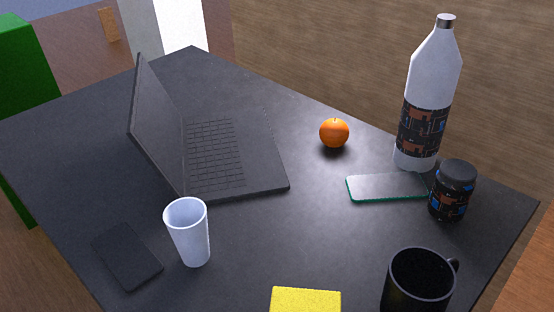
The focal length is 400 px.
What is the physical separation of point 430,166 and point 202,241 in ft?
1.61

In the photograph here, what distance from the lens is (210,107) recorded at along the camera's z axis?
1.06m

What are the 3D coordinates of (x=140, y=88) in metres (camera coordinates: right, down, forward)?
(-0.266, -0.130, 0.782)

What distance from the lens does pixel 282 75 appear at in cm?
142.2

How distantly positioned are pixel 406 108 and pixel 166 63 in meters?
0.81

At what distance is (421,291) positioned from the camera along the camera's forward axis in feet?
2.03

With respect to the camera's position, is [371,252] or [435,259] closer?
[435,259]

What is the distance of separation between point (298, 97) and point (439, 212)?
50.8 centimetres

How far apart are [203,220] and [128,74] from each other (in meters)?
0.78

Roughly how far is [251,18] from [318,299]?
1075 millimetres

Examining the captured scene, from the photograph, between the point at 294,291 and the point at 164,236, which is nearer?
the point at 294,291

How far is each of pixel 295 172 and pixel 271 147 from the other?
0.09m

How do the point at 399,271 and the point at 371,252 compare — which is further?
the point at 371,252

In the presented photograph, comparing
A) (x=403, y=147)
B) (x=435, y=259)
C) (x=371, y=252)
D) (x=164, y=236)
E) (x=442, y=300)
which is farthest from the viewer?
(x=403, y=147)

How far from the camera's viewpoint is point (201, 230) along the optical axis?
2.044 feet

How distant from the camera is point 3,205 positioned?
2.15m

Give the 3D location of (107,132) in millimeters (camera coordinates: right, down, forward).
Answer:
(-418, -57, 991)

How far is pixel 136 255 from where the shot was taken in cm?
68.9

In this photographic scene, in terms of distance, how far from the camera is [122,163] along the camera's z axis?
896 millimetres

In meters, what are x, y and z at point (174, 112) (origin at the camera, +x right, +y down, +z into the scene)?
(-0.244, -0.102, 0.958)

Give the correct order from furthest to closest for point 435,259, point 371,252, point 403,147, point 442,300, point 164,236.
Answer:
point 403,147 → point 164,236 → point 371,252 → point 435,259 → point 442,300

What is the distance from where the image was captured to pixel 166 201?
2.622 ft

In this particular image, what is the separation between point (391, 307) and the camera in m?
0.55
